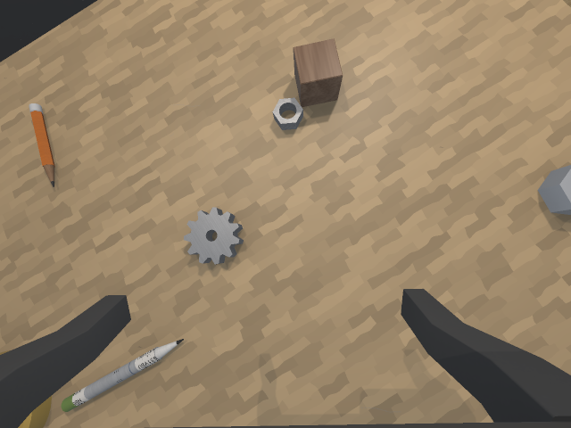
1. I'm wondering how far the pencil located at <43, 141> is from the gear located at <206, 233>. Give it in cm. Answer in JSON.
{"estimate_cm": 20.8}
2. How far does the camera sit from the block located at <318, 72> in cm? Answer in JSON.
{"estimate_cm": 22.1}
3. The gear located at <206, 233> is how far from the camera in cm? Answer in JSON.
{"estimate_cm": 23.0}
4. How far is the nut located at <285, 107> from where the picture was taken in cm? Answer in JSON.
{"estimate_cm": 25.2}
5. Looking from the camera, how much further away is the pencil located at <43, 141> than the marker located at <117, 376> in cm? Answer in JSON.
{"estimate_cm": 4.3}
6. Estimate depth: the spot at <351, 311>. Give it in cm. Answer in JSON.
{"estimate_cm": 22.6}
